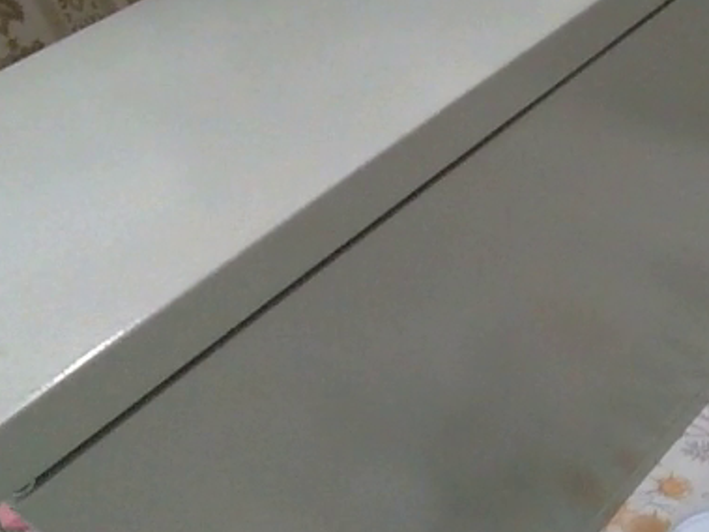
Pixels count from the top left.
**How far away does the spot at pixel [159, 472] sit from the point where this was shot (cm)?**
I'd say 20.0 centimetres.

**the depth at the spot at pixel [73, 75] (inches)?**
Roughly 12.2 inches from the viewpoint.

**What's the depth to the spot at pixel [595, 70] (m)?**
I'd say 0.260 metres.

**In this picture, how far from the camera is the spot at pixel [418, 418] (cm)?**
It's about 26.9 centimetres away.

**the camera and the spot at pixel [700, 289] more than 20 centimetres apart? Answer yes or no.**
yes

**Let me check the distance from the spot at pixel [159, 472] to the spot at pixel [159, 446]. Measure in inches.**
Around 0.3 inches, point to point.

